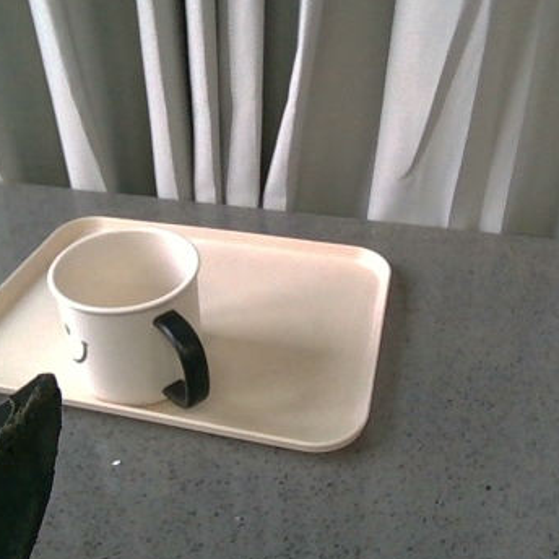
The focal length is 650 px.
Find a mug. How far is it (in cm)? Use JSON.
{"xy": [122, 285], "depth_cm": 46.7}
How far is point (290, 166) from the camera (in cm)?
62.7
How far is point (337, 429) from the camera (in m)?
0.411
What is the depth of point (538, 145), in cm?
57.8
